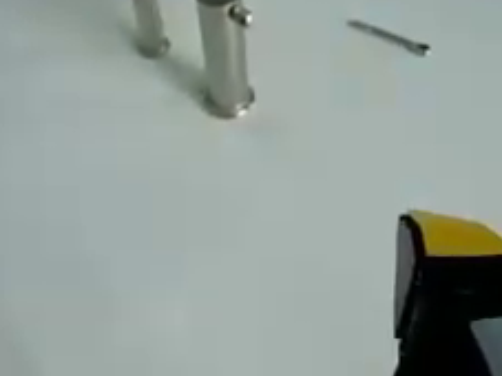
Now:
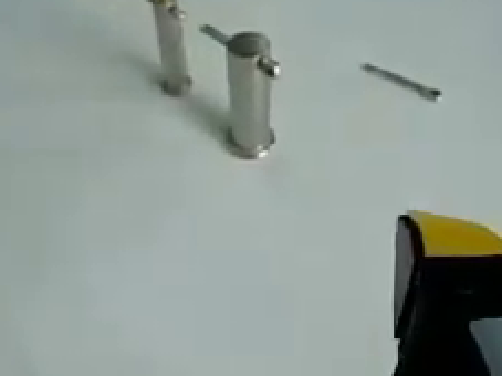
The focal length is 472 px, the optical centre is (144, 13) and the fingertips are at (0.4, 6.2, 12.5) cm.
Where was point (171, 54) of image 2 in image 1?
[146, 15]
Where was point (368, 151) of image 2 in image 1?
[353, 109]
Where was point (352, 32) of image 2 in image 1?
out of view
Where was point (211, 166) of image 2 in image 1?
[191, 128]
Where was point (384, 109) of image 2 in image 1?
[369, 66]
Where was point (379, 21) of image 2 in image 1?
out of view
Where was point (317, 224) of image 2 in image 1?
[300, 186]
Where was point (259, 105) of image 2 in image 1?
[235, 60]
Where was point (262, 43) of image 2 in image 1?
out of view
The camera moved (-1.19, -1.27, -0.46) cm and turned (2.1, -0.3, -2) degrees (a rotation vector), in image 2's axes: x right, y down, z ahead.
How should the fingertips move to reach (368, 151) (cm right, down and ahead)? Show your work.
Match in image 1: (353, 109)
Lens distortion: too large to triangulate
Depth by eye ≈ 21.3 cm
Right of the camera ≈ 11.4 cm
Down from the camera ≈ 7.0 cm
From the fingertips = (right, down, depth) - fingertips = (11.4, 7.0, 21.3) - (0.4, 6.2, 12.5) = (11.0, 0.8, 8.8) cm
Is that point where the fingertips would close? no
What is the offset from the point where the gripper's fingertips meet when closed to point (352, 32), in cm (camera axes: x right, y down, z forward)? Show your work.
Match in image 1: out of view, so can't triangulate
Depth by eye ≈ 30.0 cm
Right of the camera ≈ 14.2 cm
Down from the camera ≈ 1.3 cm
From the fingertips = (right, down, depth) - fingertips = (14.2, 1.3, 30.0) - (0.4, 6.2, 12.5) = (13.8, -4.9, 17.5) cm
Is that point where the fingertips would close? no
